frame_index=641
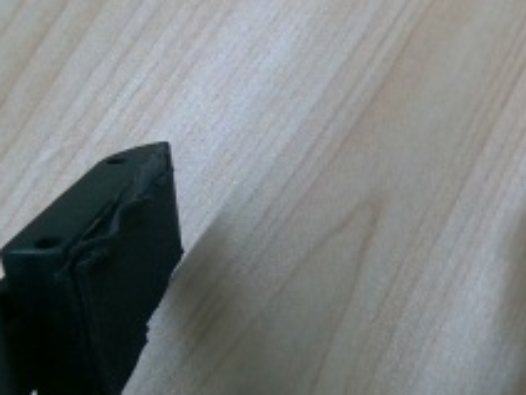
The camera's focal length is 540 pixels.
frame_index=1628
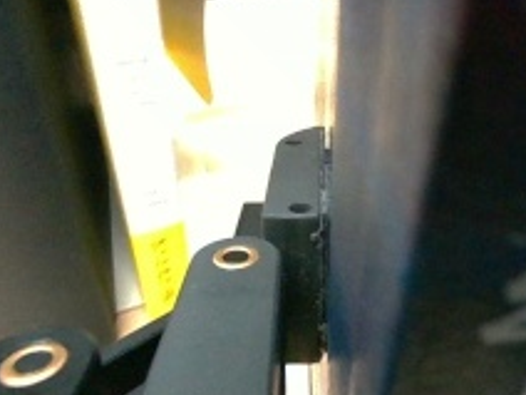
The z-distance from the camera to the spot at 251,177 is 22.9 cm.
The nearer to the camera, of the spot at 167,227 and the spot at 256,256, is the spot at 256,256.
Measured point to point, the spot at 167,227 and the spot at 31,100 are 4.7 cm apart.
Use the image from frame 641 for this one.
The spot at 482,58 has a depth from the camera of 11.3 cm.
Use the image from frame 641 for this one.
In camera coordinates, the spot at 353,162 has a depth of 10.9 cm.
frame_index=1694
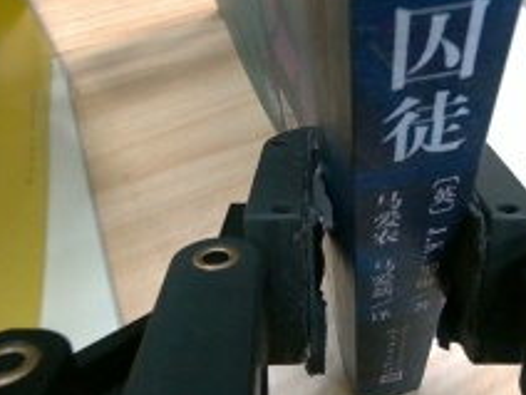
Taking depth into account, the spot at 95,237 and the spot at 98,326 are 2.8 cm apart.
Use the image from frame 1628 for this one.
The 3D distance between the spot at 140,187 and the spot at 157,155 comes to 0.9 cm.
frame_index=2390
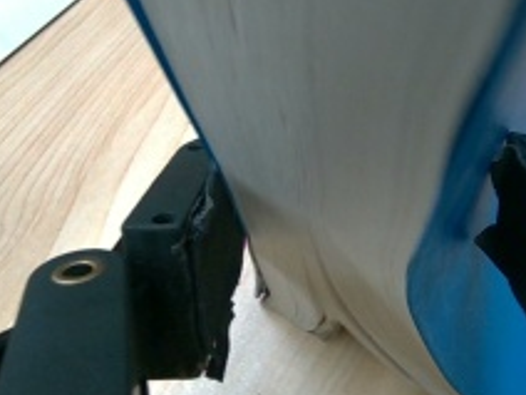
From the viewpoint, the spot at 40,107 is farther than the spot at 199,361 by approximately 16.4 cm.
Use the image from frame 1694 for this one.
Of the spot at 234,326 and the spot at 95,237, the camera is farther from the spot at 95,237.
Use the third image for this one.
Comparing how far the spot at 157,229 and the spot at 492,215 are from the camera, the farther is the spot at 157,229.
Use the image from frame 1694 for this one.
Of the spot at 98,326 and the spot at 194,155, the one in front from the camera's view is the spot at 98,326.
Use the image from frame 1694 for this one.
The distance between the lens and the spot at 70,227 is 16.0 cm.
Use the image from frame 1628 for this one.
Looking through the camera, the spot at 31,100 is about 11.5 cm away.
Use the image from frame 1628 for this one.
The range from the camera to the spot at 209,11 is 36.6 cm.
